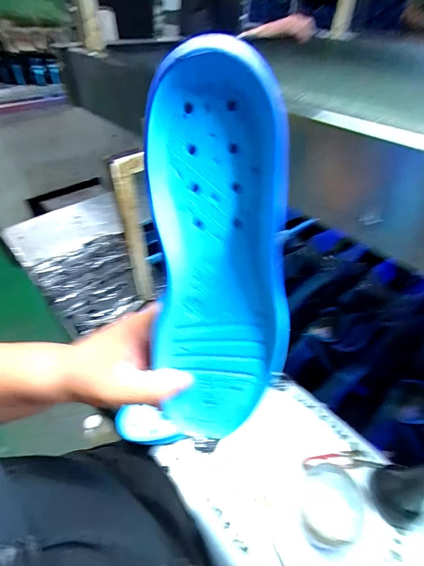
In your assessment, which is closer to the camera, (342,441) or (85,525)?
(85,525)

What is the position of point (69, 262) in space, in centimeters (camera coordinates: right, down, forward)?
(-36.8, -5.4, 75.7)

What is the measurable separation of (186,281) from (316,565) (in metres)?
0.393

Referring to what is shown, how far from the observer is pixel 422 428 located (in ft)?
1.593

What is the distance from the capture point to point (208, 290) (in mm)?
209

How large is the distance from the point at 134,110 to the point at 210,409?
1.725 ft

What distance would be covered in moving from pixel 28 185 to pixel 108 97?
4.154 feet

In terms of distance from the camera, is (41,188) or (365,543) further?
(41,188)

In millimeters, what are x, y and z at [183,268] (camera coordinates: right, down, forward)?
(-20, -10, 203)

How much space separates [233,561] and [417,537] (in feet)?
0.787

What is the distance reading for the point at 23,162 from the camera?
57.99 inches

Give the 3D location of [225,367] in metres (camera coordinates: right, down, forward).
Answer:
(0.011, 0.067, 0.232)

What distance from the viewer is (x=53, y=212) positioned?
3.034 ft

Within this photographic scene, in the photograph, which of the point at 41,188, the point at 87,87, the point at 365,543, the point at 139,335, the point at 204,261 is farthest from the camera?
the point at 41,188

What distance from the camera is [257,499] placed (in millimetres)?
398

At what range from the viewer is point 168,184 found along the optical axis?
0.585ft

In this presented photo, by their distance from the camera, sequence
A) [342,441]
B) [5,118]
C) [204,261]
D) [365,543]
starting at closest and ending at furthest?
1. [204,261]
2. [365,543]
3. [342,441]
4. [5,118]

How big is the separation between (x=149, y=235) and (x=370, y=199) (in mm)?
326

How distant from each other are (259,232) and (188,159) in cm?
6.1

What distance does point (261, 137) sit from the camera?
0.159 m

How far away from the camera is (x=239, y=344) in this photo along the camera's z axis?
0.225 meters

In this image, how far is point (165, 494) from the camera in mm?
410

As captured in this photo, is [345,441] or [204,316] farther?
[345,441]
